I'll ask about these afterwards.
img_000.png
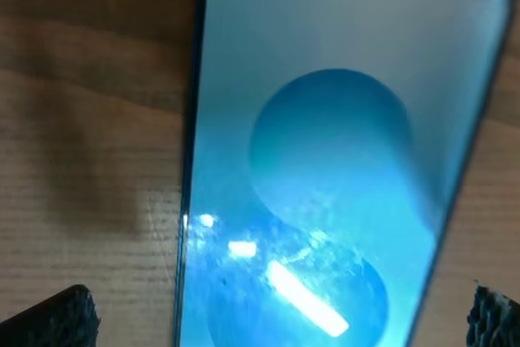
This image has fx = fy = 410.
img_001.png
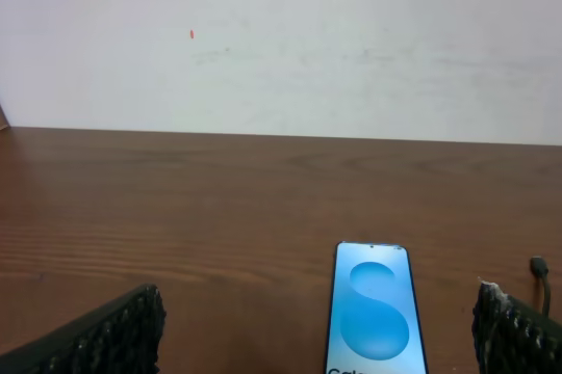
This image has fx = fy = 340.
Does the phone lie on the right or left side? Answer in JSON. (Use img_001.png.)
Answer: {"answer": "right"}
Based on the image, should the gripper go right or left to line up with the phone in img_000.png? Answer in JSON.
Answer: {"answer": "right"}
